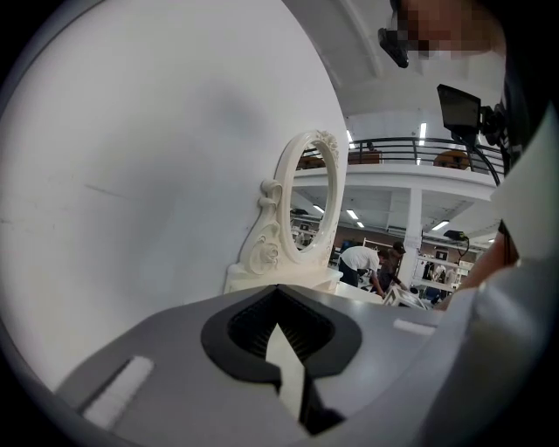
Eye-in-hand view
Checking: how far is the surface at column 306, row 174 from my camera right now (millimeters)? Estimated at 3575 mm.
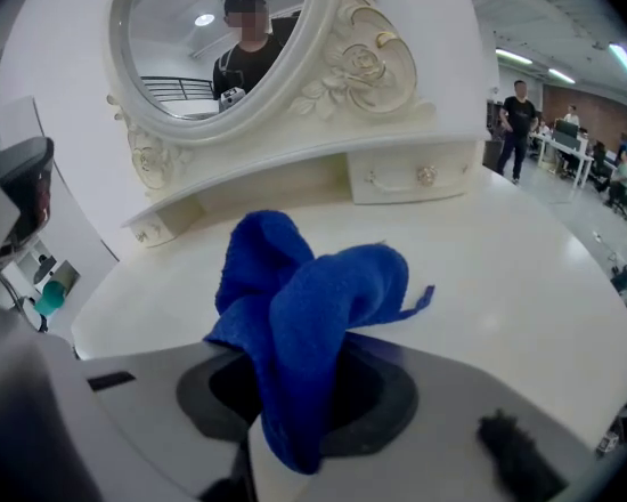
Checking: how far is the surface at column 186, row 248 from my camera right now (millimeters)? Estimated at 275 mm.
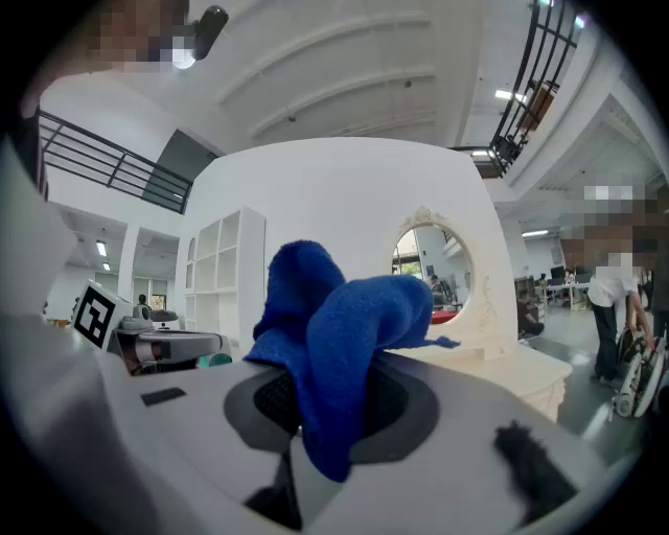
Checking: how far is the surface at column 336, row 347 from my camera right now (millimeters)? Estimated at 73 mm.
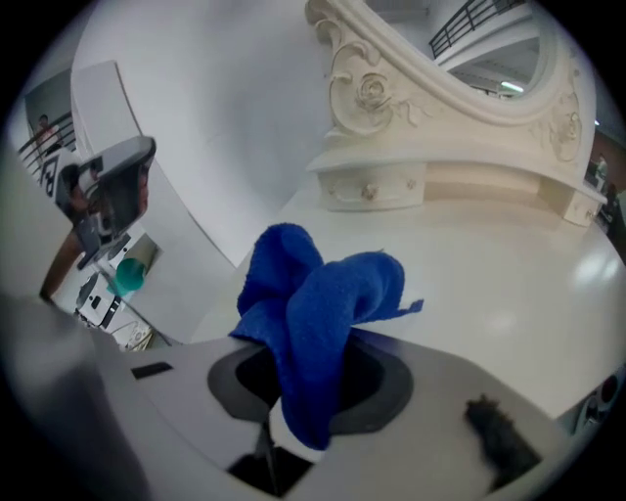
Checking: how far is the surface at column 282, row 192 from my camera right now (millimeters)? Estimated at 444 mm.
